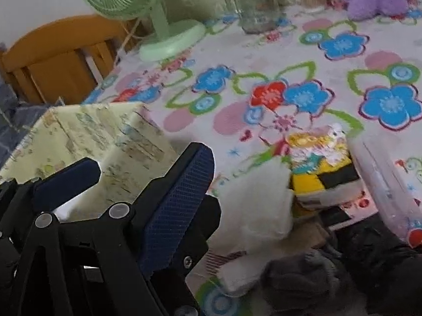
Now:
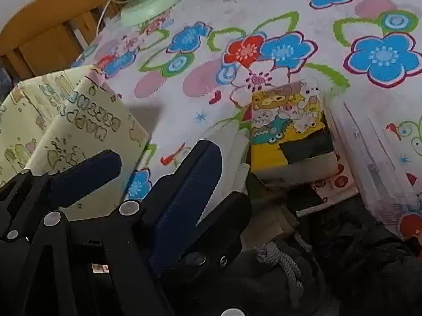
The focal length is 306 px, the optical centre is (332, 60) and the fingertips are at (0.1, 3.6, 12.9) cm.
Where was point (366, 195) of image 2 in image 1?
[383, 214]
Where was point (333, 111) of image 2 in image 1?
[354, 149]
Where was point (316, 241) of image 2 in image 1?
[345, 249]
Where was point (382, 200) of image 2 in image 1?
[395, 217]
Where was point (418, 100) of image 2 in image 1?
[421, 141]
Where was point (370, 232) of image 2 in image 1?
[388, 240]
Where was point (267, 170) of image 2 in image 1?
[308, 194]
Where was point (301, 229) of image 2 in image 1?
[332, 240]
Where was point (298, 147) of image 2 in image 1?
[332, 177]
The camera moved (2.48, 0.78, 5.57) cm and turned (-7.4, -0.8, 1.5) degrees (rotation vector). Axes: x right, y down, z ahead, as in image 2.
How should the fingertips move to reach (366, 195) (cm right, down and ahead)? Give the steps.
Same point in image 1: (383, 214)
Lens distortion: too large to triangulate
Estimated depth ≈ 16.9 cm
Right of the camera ≈ 2.0 cm
Down from the camera ≈ 8.1 cm
From the fingertips = (right, down, depth) - fingertips = (2.0, 8.1, 16.9) - (0.1, 3.6, 12.9) = (1.9, 4.5, 4.0) cm
If I closed now, would that point be between the fingertips? no
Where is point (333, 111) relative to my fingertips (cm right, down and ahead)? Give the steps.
Same point in image 1: (354, 149)
Lens distortion: small
Without the rotation = (354, 149) rotated by (7.4, 0.8, -1.5) degrees = (359, 107)
Disparity in x = 359 - 333 = 26 px
Pixels from centre = 359 - 332 = 27 px
Depth = (focal length * move right - pixels from centre * move ahead) / disparity = (306 * 2.48 - 27 * 5.57) / 26 = (758.88 - 150.39) / 26 = 608.49 / 26 = 23.4 cm
Right of the camera = (x - centre x) * depth / focal length = (333 - 332) * 23.4 / 306 = 0.1 cm
Down from the camera = (y - centre y) * depth / focal length = (111 - 60) * 23.4 / 306 = 3.9 cm
From the fingertips = (right, down, depth) - fingertips = (0.1, 3.9, 23.4) - (0.1, 3.6, 12.9) = (0.0, 0.3, 10.5) cm
If I closed now, would that point be between the fingertips? no
